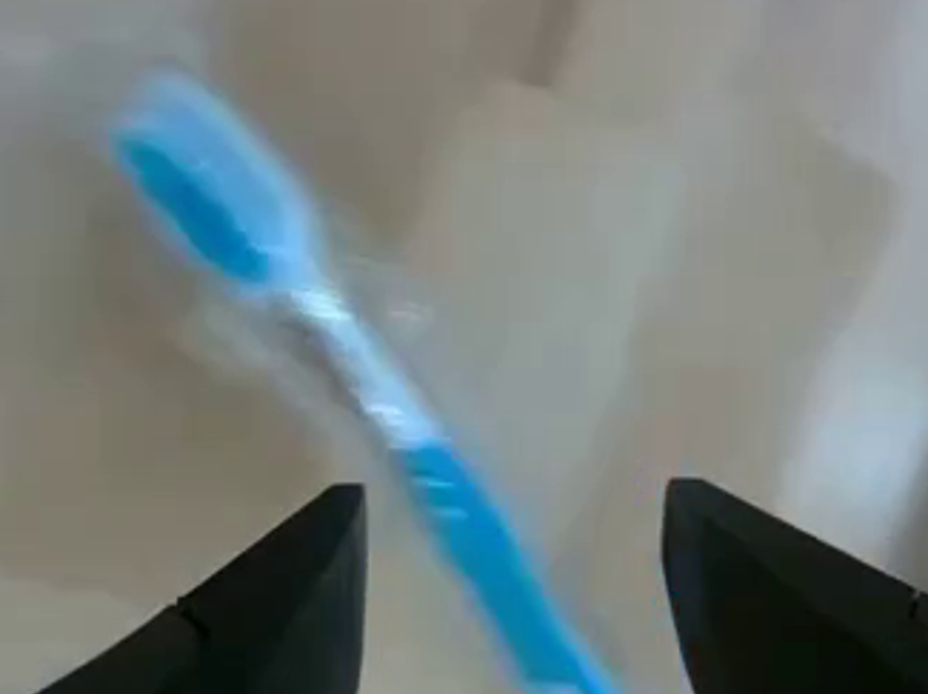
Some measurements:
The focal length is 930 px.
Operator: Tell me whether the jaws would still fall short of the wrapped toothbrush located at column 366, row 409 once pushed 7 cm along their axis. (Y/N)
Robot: N
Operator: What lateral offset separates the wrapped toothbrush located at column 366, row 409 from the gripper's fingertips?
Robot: 23 mm left
